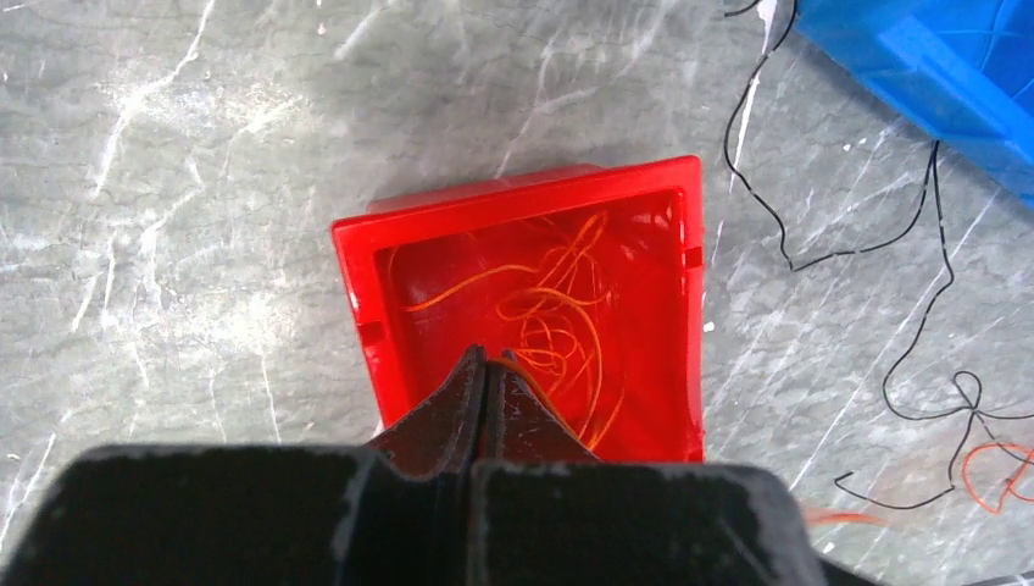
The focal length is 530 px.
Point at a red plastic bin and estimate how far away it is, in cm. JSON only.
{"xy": [561, 249], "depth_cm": 24.6}
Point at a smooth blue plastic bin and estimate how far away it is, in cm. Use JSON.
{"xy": [938, 54], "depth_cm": 21.2}
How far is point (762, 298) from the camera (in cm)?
30.2
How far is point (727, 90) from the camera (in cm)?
25.3
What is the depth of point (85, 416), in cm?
22.0
